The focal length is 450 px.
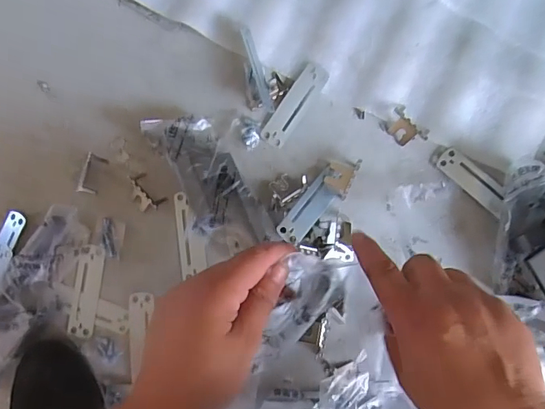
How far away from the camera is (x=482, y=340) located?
0.859ft

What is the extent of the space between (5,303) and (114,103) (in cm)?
22.9

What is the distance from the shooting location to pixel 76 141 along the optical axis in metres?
0.47

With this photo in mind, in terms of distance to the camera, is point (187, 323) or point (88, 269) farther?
point (88, 269)

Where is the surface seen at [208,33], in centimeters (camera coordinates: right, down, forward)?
(-6.6, -17.8, 46.3)

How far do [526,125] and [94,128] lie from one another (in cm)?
45.2

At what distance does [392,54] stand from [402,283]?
26.9cm

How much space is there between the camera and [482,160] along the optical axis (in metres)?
0.46

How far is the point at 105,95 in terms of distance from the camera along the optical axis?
475 millimetres

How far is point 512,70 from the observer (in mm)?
462

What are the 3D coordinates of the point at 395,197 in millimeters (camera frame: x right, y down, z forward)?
(124, -8, 451)

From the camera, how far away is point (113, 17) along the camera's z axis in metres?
0.47

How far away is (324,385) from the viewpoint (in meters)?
0.44

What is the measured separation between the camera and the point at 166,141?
0.44 m

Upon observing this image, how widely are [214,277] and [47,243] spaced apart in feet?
0.86

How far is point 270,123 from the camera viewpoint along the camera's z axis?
0.47 metres

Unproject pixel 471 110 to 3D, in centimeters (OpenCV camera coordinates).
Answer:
(20.6, -9.7, 46.1)

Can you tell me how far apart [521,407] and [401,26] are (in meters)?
0.37

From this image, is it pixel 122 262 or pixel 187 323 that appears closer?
pixel 187 323

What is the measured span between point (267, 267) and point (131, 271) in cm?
23.5
